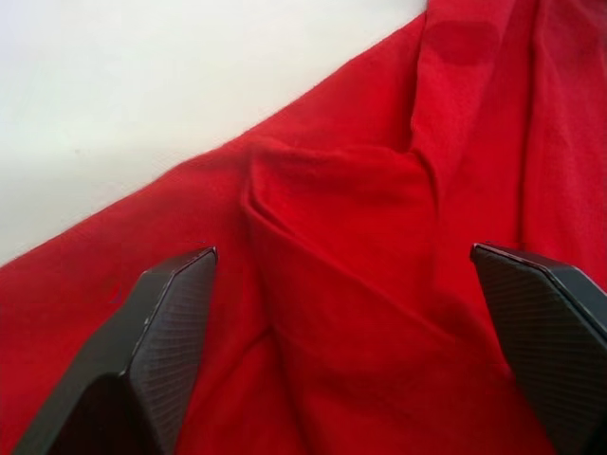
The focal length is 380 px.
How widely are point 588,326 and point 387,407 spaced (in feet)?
0.148

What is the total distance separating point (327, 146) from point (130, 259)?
69 millimetres

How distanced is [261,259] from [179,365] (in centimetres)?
3.8

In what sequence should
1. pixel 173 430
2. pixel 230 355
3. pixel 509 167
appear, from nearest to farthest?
pixel 173 430, pixel 230 355, pixel 509 167

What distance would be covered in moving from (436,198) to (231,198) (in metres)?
0.063

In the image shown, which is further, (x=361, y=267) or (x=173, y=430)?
(x=361, y=267)

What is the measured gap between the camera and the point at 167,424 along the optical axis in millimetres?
65

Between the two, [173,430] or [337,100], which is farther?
[337,100]

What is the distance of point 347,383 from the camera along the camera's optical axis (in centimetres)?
8.7

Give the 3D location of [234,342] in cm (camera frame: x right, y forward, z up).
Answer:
(-1.7, 9.5, -3.0)

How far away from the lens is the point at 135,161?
0.419ft

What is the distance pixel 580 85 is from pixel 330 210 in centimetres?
13.4

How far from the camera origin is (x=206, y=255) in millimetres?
87

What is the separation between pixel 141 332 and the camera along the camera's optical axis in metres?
0.060

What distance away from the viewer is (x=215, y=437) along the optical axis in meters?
0.086

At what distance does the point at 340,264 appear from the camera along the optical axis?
0.100 metres

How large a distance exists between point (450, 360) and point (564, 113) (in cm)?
12.0

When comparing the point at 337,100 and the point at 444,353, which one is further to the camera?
the point at 337,100

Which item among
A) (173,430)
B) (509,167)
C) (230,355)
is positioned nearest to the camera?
(173,430)

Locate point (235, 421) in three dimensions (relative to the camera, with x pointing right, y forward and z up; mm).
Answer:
(-16, 88, -47)

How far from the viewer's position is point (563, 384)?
0.066 meters

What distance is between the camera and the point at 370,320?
0.092 meters

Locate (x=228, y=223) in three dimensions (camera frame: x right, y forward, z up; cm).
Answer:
(-2.1, 10.8, 0.1)
